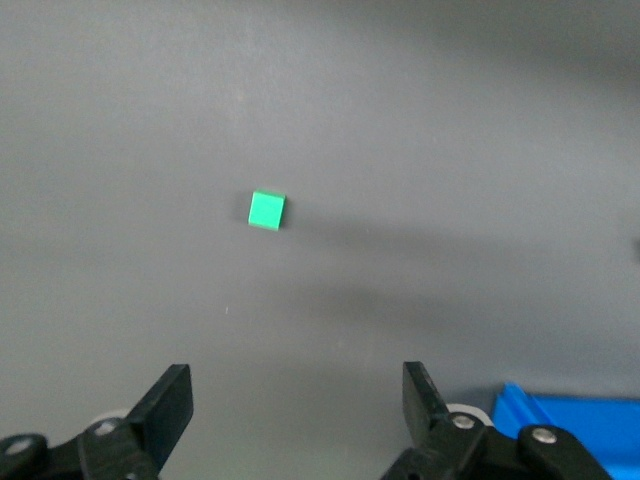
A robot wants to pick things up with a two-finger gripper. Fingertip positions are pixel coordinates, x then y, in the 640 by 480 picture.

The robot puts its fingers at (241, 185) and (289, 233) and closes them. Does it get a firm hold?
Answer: Yes

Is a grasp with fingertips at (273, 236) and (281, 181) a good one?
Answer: Yes

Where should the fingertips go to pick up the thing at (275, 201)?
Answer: [[244, 203], [291, 213]]

